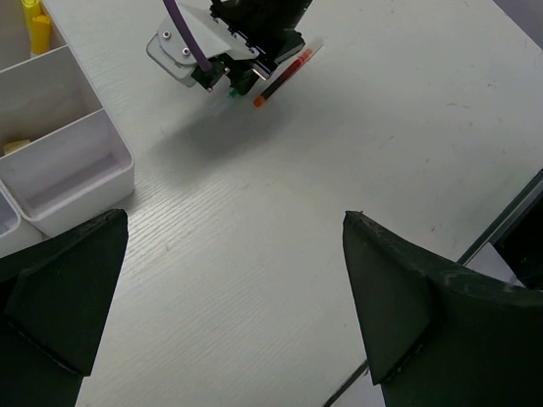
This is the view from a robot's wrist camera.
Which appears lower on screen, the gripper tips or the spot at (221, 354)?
The spot at (221, 354) is lower in the picture.
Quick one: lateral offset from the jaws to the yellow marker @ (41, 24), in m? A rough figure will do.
About 0.16 meters to the left.
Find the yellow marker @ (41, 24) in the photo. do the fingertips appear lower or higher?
In the photo, the fingertips appear lower than the yellow marker @ (41, 24).
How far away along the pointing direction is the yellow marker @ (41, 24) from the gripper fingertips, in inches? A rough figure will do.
I'd say 8 inches.
